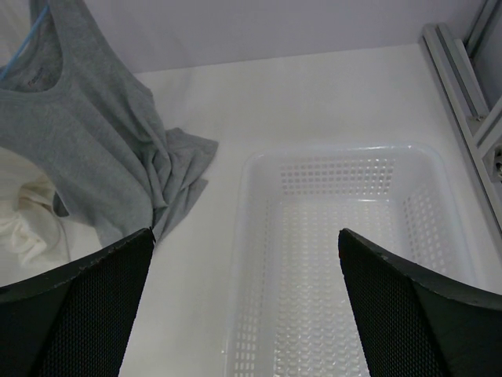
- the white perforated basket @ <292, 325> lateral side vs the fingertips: right
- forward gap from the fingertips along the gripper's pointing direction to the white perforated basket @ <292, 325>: 0.05 metres
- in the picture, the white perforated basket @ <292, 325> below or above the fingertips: below
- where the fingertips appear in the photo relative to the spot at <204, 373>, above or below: above
